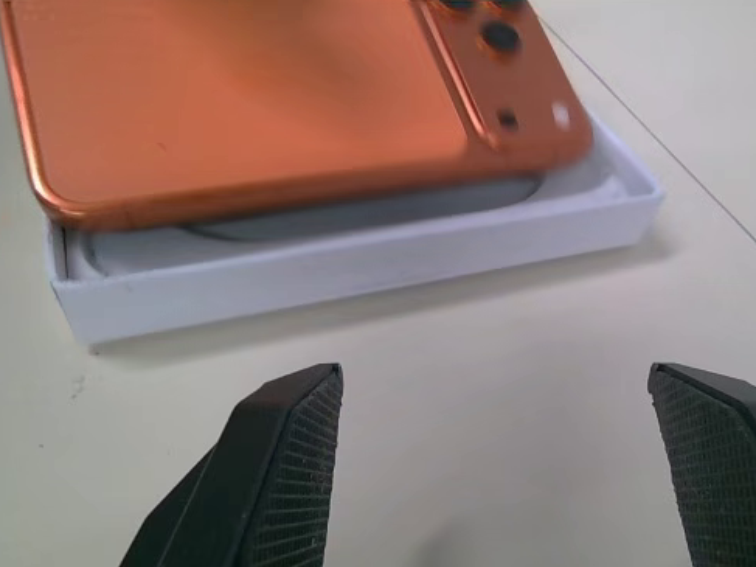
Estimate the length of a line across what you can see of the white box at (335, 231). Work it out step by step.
True size ≈ 19.0 cm
Edge pixels: (51, 284), (649, 173)
Size in pixels = sqrt((649 - 51)^2 + (284 - 173)^2) = 608 px
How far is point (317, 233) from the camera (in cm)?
18.7
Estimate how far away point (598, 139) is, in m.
0.234
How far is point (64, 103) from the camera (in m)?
0.153
